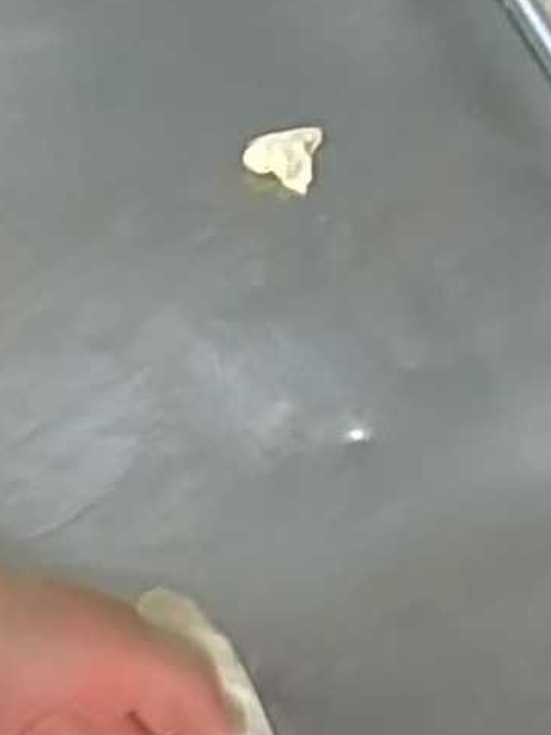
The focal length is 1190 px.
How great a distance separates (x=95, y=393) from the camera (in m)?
0.477

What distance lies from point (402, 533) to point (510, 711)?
7.5 cm

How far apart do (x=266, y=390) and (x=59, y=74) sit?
179mm

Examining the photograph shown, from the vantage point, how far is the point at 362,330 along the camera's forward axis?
48.2 cm

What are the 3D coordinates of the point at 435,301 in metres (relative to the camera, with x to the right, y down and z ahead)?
(0.065, -0.027, 0.488)

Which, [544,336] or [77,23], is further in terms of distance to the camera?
[77,23]

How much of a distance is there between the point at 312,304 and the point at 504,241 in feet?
0.276

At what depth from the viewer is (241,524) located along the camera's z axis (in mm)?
462

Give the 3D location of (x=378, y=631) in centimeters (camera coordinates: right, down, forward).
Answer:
(3.9, 9.9, 45.4)

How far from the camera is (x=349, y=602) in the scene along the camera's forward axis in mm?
456

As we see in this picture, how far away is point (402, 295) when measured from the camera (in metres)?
0.488

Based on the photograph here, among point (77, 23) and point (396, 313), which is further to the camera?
point (77, 23)

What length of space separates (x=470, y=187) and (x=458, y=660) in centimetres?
19.4

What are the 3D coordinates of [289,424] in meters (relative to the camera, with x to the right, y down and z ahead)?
(0.005, 0.022, 0.472)

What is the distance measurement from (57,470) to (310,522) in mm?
101

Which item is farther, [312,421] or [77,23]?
[77,23]

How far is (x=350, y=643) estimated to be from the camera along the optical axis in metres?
0.453

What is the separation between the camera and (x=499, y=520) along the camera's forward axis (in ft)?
1.515

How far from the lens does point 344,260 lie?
1.624 feet

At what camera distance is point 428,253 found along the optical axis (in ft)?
1.627

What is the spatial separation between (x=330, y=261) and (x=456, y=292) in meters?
0.053
